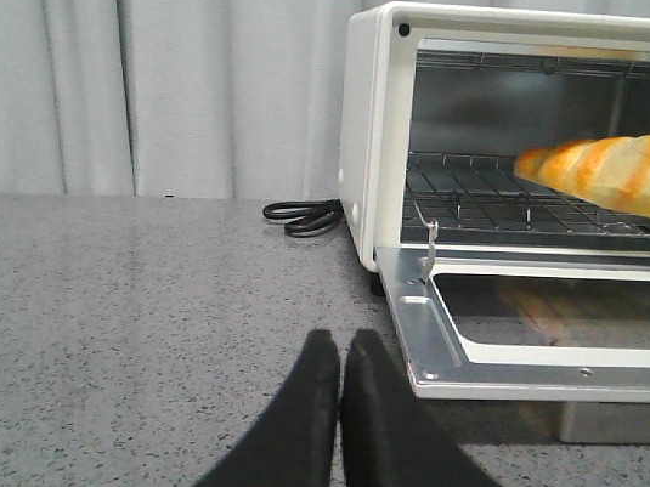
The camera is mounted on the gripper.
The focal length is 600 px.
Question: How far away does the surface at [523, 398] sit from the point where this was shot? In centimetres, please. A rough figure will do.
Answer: Relative to the camera, the surface at [523, 398] sits at a depth of 28 cm.

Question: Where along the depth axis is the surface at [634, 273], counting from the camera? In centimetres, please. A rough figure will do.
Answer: From the viewpoint of this photo, the surface at [634, 273] is 41 cm away.

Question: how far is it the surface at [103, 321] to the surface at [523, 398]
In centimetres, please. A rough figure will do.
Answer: The segment joining the surface at [103, 321] and the surface at [523, 398] has a length of 26 cm.

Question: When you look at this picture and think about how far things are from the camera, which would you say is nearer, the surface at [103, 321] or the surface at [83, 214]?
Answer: Looking at the surface at [103, 321] and the surface at [83, 214], what sits nearer the lens is the surface at [103, 321].

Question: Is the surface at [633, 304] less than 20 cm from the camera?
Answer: No

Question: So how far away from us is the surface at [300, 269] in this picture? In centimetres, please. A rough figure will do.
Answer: Along the camera's viewing axis, the surface at [300, 269] is 49 cm out.

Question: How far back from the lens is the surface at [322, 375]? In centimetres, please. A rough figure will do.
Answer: The surface at [322, 375] has a depth from the camera of 9 cm.

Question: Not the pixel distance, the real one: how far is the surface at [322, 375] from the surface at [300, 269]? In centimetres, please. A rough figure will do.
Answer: Measured in 3D, the distance from the surface at [322, 375] to the surface at [300, 269] is 40 cm.

